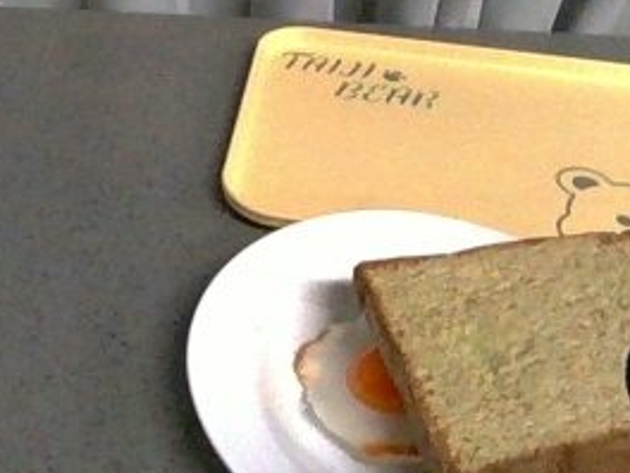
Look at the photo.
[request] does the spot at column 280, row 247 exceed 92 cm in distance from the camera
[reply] no
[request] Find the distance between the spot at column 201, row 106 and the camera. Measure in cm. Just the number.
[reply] 61.3
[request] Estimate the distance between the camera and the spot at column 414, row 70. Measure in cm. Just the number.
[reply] 66.9
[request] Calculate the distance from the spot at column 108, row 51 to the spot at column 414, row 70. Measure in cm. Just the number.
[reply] 21.5
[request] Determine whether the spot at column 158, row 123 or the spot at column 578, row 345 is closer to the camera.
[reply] spot at column 578, row 345
